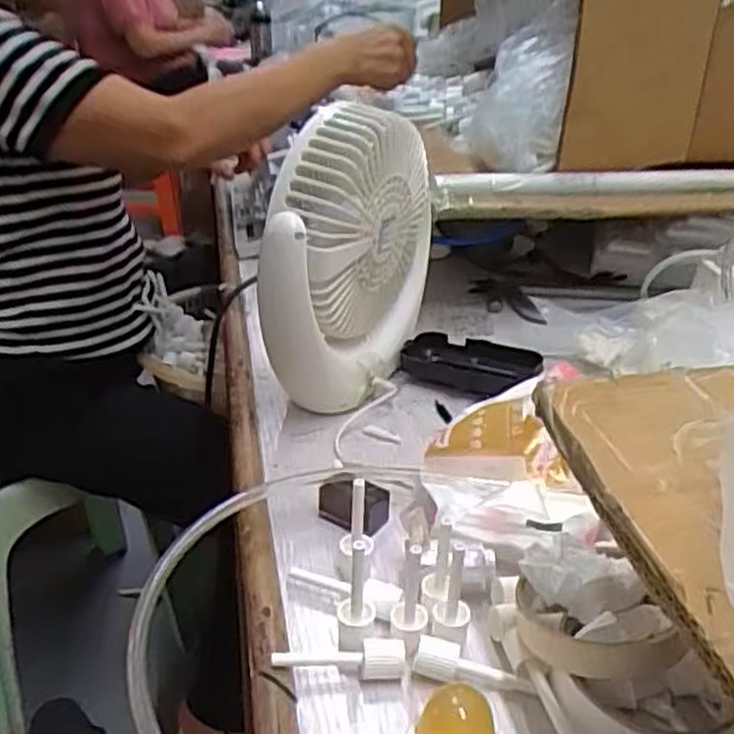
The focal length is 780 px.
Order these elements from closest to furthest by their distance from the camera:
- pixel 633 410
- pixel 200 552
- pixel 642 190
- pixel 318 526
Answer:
pixel 633 410
pixel 318 526
pixel 642 190
pixel 200 552

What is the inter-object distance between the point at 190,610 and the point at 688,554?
1111mm

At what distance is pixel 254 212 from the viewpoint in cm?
89.3

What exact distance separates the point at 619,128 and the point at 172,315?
0.599 meters

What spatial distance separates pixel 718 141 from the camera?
2.795ft

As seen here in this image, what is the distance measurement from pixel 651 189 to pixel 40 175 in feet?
1.971

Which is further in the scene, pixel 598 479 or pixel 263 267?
pixel 263 267

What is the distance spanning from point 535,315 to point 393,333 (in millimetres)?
182

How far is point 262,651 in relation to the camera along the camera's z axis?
0.387 meters

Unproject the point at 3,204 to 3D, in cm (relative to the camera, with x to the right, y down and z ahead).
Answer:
(-38.7, -17.4, 82.9)

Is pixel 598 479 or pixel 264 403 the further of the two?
pixel 264 403

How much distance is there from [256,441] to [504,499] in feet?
0.643

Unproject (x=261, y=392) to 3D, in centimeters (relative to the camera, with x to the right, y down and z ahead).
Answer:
(-8.5, 2.0, 62.2)

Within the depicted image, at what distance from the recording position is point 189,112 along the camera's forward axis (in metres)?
0.738

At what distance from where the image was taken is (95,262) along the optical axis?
36.41 inches

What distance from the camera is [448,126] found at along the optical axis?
89.7cm

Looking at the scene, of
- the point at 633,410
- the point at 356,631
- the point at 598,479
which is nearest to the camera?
the point at 598,479

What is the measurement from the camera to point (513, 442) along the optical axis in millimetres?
485

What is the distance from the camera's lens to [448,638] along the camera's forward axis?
38.9 centimetres

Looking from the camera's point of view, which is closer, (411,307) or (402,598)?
(402,598)

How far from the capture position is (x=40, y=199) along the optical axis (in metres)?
0.826

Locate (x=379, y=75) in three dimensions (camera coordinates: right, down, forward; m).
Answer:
(0.014, -0.320, 0.854)

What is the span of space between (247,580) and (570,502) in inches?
8.04
